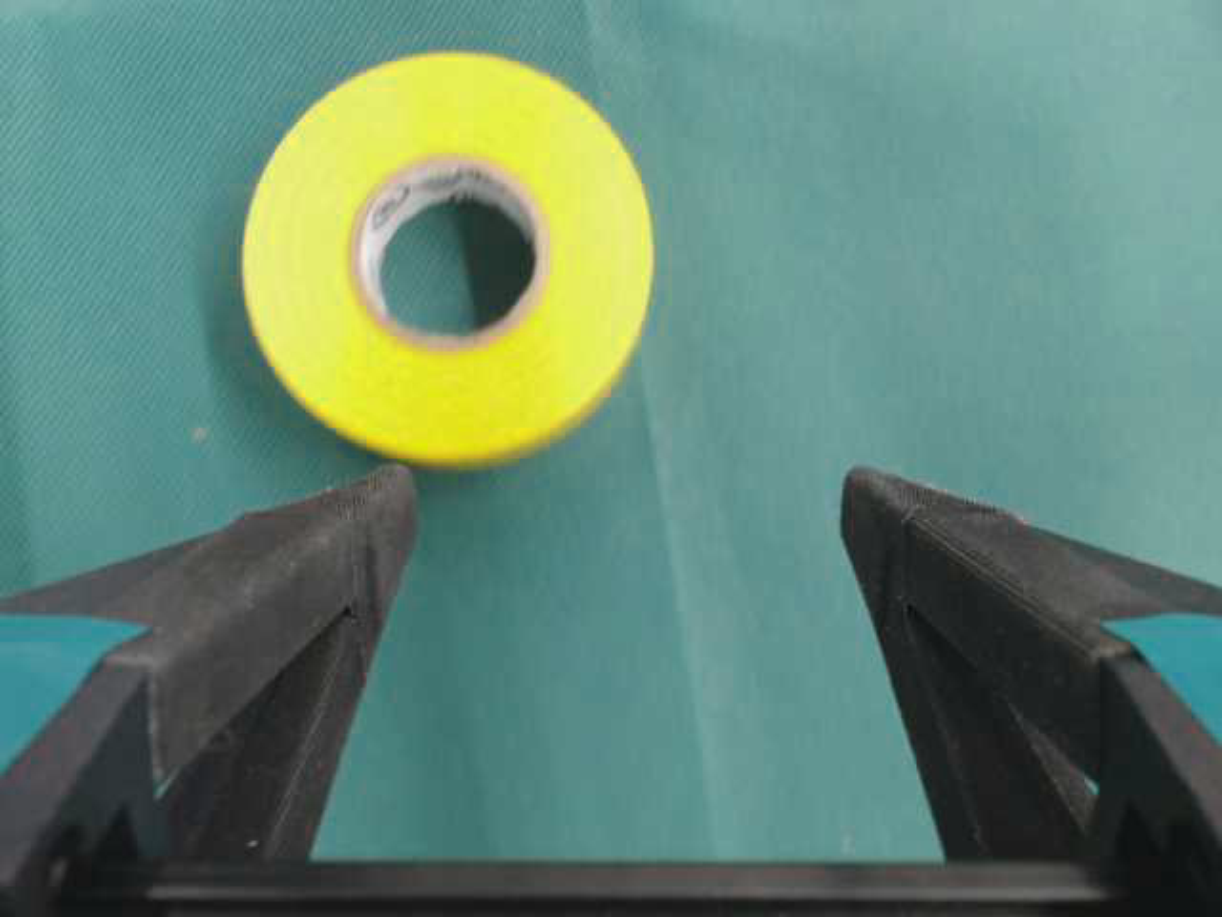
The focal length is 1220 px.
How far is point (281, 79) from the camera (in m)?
0.24
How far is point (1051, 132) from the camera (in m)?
0.24
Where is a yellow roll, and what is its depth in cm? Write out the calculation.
Position in the image: (430, 128)
Opposite edges: (447, 54), (447, 465)
Span in the image = 465 − 54 = 411 px
True span ≈ 7.6 cm
Depth = focal length × true span ÷ span in the image = 1220 × 7.6 ÷ 411 = 22.6 cm
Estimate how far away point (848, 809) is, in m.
0.23
